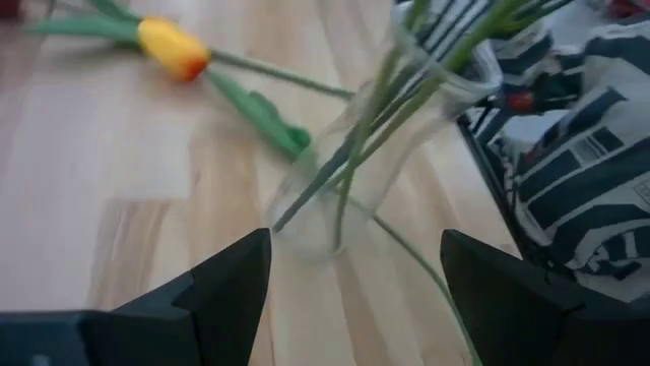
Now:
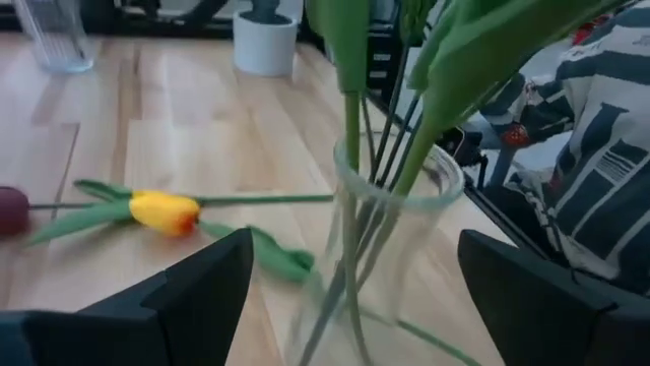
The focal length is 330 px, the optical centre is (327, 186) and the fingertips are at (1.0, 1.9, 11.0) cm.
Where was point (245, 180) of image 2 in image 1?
[258, 49]
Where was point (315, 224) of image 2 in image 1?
[318, 111]
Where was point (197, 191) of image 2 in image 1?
[208, 41]
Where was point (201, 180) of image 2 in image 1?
[213, 32]
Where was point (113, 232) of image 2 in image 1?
[111, 54]
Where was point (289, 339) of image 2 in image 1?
[273, 201]
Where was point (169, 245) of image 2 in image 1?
[170, 85]
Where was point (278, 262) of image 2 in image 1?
[277, 133]
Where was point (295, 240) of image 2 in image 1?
[296, 120]
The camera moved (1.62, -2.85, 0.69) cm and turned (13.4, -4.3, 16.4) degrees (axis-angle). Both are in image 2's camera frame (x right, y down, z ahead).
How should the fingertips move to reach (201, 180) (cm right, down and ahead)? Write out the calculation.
Same point in image 1: (213, 32)
Lens distortion: small
With the camera's turn undone = (213, 32) rotated by (-13.4, 4.3, -16.4) degrees = (221, 151)
Shift in y = 151 - 180 = -29 px
Pixels from centre = 151 - 186 = -35 px
Depth = (focal length · move down - pixels from centre · move ahead) / shift = (330 · (-2.85) - (-35) · 0.69) / (-29) = (-940.5 - (-24.15)) / (-29) = -916.35 / (-29) = 31.6 cm
Right of the camera = (x - centre x) · depth / focal length = (201 - 327) · 31.6 / 330 = -12.1 cm
Down from the camera = (y - centre y) · depth / focal length = (180 - 186) · 31.6 / 330 = -0.6 cm
From the fingertips = (right, down, depth) - fingertips = (-12.1, -0.6, 31.6) - (1.0, 1.9, 11.0) = (-13.1, -2.5, 20.6) cm
Between the fingers? no
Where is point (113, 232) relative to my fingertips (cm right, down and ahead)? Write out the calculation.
Same point in image 1: (111, 54)
Lens distortion: small
With the camera's turn undone = (111, 54) rotated by (-13.4, 4.3, -16.4) degrees = (137, 196)
Shift in y = 196 - 232 = -36 px
Pixels from centre = 196 - 186 = 10 px
Depth = (focal length · move down - pixels from centre · move ahead) / shift = (330 · (-2.85) - 10 · 0.69) / (-36) = (-940.5 - 6.9) / (-36) = -947.4 / (-36) = 26.3 cm
Right of the camera ≈ -17.3 cm
Down from the camera ≈ 3.7 cm
From the fingertips = (right, down, depth) - fingertips = (-17.3, 3.7, 26.3) - (1.0, 1.9, 11.0) = (-18.3, 1.8, 15.3) cm
Between the fingers? no
